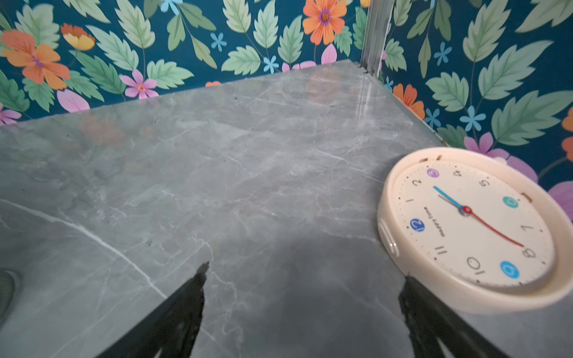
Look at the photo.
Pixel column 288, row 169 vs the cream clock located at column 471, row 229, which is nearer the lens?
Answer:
The cream clock located at column 471, row 229.
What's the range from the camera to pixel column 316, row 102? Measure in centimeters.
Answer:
33.3 centimeters.
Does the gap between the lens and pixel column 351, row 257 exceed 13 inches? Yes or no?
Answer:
No.
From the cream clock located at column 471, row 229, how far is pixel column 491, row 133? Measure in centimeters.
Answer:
16.9 centimeters.
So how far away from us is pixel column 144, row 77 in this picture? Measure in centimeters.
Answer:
36.9 centimeters.
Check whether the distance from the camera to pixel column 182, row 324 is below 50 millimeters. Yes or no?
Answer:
No.
